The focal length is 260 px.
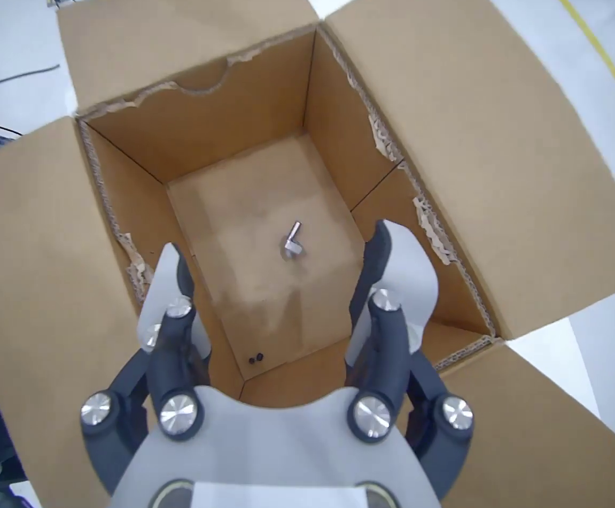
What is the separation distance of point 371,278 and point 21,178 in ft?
0.904

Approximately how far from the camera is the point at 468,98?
191 millimetres

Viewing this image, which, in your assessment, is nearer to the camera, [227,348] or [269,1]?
[269,1]

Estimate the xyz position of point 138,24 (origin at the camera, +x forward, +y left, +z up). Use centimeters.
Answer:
(19.3, 15.2, 20.8)

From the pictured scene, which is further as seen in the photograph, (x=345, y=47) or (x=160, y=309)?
(x=345, y=47)

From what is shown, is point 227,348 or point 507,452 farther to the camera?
point 227,348

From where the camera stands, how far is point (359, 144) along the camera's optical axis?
248 mm

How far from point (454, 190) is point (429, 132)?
0.161 ft

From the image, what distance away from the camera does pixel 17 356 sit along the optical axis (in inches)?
6.16

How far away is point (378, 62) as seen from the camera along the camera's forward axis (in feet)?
0.664

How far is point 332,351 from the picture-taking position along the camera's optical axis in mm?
318

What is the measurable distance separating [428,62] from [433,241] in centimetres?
14.4

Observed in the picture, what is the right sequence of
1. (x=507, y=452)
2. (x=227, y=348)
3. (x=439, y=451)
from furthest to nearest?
1. (x=227, y=348)
2. (x=507, y=452)
3. (x=439, y=451)

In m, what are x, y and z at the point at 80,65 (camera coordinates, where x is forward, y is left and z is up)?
(0.186, 0.201, 0.167)

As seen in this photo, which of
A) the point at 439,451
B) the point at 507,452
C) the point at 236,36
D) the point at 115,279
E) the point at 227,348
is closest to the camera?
the point at 439,451

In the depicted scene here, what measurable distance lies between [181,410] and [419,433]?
68mm

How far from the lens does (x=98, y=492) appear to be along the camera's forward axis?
15.5 centimetres

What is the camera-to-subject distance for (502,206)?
0.190 meters

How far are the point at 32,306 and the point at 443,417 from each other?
0.841ft

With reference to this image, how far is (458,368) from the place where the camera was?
192mm

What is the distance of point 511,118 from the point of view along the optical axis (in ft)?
0.608

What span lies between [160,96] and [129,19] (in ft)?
0.260

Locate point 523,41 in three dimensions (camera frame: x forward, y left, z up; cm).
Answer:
(18.1, -16.9, 16.3)
